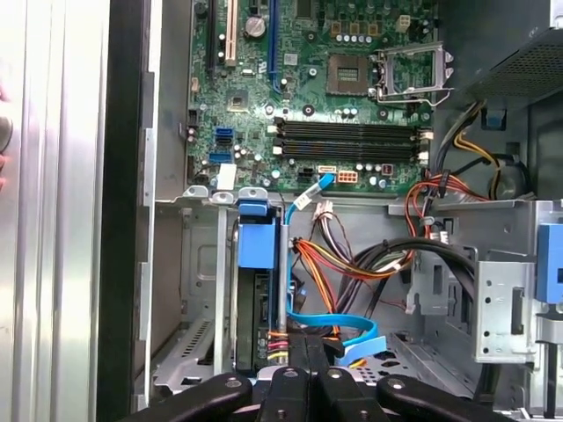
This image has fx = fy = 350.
Between the spot at (218, 122) and the spot at (158, 328), the greater distance from the camera belongs to the spot at (218, 122).
For the disk near (255, 303) versus the spot at (176, 30), the deeper object is the spot at (176, 30).
Along the camera's viewing axis, the spot at (483, 316) is 20.6cm out.
